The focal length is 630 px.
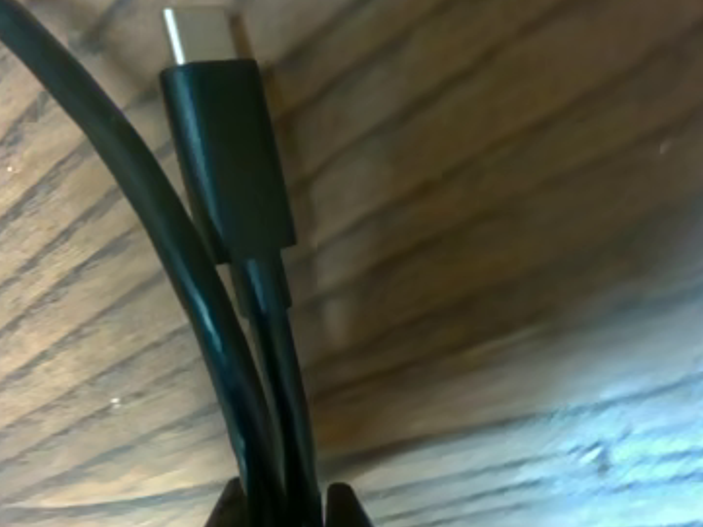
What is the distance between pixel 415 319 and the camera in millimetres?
89

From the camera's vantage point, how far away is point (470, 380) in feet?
0.297

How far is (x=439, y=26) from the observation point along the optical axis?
0.242 feet

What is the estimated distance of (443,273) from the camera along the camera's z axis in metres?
0.085

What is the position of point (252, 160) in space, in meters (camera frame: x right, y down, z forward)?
(-0.012, -0.013, 0.078)

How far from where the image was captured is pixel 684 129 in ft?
0.236

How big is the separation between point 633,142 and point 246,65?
46 mm

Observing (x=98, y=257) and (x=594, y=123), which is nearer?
(x=594, y=123)

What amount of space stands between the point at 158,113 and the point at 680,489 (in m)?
0.089

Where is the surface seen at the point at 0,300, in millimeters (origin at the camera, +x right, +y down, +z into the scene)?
(-62, 7, 108)

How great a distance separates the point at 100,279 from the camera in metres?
0.101

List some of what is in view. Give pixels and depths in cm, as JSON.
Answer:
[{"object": "plug", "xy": [224, 131], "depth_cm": 7.7}]

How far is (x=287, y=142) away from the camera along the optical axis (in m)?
0.084

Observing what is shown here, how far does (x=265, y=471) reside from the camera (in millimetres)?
81

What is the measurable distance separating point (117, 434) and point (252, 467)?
45mm

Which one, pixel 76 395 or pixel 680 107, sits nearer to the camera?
pixel 680 107
